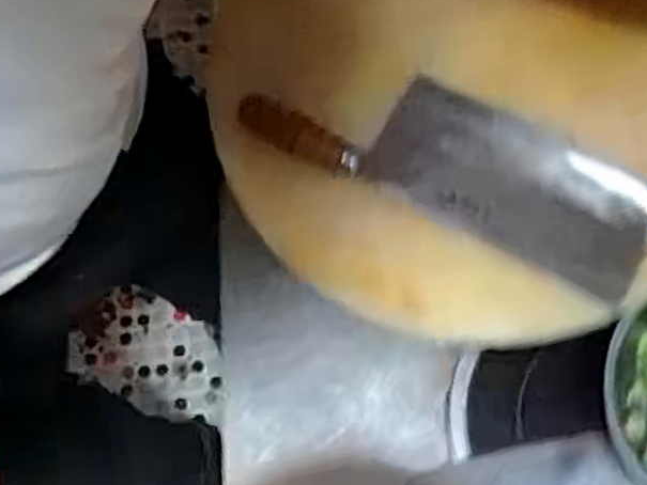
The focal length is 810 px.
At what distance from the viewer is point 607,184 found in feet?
2.151

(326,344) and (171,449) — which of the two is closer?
(326,344)

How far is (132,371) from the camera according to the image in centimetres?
158.3

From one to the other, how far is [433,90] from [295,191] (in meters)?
0.148

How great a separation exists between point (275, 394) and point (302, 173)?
0.210 meters

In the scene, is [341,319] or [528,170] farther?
[341,319]

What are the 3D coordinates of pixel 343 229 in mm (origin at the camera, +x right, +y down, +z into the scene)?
(16, -10, 631)

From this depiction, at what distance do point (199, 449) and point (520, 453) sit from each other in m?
0.869

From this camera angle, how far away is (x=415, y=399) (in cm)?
73.0

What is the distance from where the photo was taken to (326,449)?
71.7cm

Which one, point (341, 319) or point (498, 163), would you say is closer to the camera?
point (498, 163)

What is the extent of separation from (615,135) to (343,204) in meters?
0.237

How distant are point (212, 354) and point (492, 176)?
1024 millimetres

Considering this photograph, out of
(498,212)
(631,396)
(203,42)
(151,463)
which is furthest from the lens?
(151,463)

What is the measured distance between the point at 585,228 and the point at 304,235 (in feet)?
0.738

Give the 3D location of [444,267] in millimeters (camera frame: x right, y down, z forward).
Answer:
(94, 20, 617)

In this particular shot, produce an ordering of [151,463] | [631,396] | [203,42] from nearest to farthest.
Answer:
[631,396] < [203,42] < [151,463]

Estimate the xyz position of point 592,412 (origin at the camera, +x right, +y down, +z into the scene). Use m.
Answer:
(0.243, 0.154, 0.703)

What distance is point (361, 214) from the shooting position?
2.074 feet

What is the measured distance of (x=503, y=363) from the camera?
767mm

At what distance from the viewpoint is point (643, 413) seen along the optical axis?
707 mm

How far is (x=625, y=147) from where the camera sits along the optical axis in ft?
2.180

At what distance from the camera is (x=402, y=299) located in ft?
2.004
